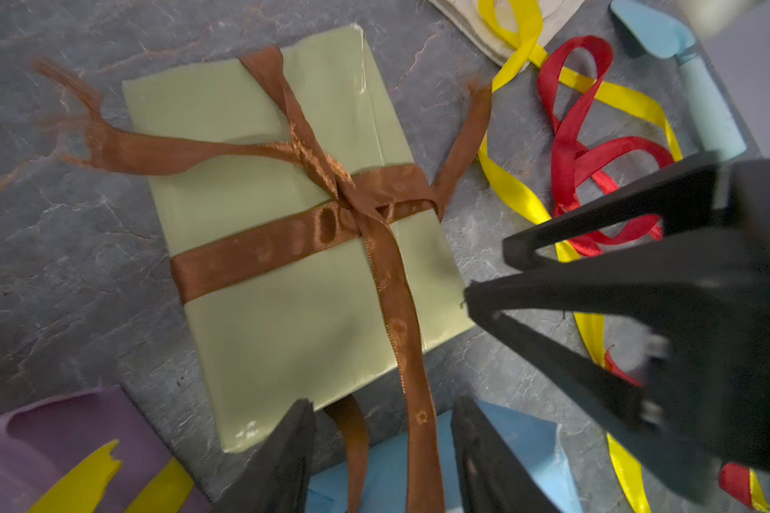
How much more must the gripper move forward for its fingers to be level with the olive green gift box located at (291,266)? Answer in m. 0.057 m.
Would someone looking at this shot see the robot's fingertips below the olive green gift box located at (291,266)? Yes.
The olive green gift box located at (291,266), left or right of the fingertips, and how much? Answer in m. About 0.040 m to the left.
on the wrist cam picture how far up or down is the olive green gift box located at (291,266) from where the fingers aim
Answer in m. Roughly 0.021 m up.
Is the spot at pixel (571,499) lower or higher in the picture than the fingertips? The spot at pixel (571,499) is lower in the picture.
